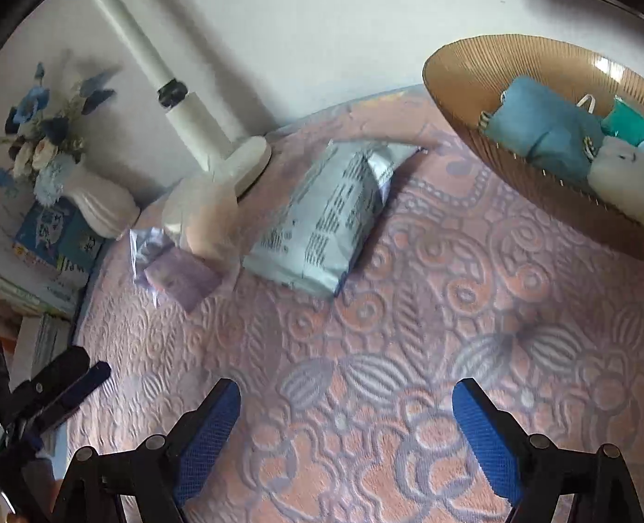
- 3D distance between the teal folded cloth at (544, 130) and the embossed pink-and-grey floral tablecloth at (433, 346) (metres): 0.141
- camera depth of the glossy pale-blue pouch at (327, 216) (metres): 0.180
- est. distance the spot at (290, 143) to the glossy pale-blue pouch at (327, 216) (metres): 0.173
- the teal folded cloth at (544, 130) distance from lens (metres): 0.113
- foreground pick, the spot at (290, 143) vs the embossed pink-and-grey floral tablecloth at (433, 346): embossed pink-and-grey floral tablecloth at (433, 346)
